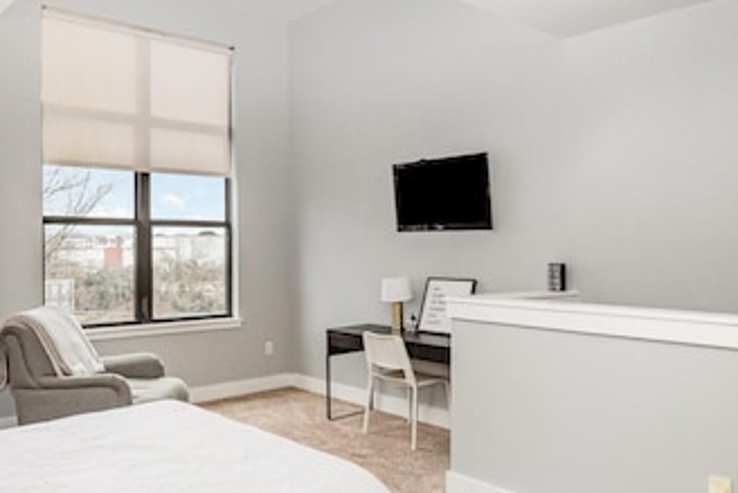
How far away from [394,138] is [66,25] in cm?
263

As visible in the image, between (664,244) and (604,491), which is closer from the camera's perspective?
(604,491)

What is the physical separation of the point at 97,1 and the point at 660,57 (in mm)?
3812

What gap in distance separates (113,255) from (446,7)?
3.13m

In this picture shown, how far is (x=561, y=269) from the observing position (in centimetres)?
417

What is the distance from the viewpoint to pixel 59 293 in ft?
15.3

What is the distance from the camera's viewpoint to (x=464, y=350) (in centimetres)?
350

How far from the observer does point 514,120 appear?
178 inches

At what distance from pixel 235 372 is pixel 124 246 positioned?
1497mm

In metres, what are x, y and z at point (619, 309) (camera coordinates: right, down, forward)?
(1.03, 0.27, 2.92)

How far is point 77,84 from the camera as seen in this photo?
185 inches

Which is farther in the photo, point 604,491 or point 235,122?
point 235,122

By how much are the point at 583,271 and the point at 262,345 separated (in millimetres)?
2935

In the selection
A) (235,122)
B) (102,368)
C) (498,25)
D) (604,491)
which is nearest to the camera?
(604,491)

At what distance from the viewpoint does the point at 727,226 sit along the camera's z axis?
3648 millimetres

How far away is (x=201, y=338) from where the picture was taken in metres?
5.43

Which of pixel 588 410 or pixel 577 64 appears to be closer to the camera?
pixel 588 410

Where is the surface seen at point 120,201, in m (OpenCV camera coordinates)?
(-2.02, -0.36, 5.05)

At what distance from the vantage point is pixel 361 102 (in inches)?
217

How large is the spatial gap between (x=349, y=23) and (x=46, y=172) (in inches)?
109

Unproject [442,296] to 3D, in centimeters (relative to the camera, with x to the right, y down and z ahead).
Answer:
(49, 36, 481)

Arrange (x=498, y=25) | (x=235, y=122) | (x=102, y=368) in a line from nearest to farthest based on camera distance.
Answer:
(x=102, y=368) → (x=498, y=25) → (x=235, y=122)

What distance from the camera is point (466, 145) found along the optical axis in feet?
15.7
